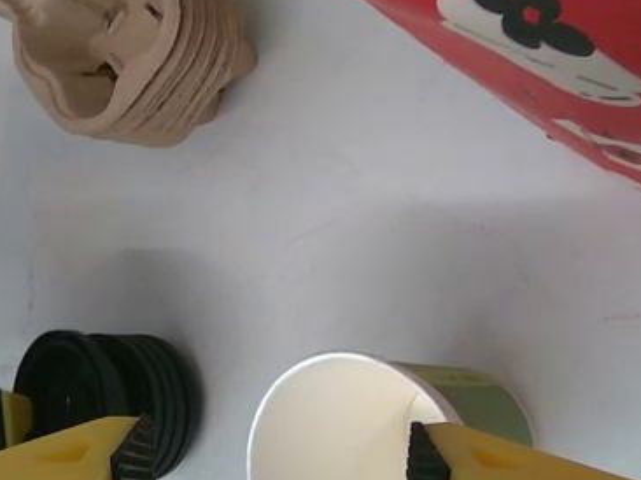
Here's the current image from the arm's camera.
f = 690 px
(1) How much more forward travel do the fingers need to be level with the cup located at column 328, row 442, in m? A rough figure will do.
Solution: 0.14 m.
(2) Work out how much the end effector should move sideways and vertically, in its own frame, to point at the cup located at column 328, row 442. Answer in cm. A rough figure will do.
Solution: Right: 2 cm; down: 14 cm.
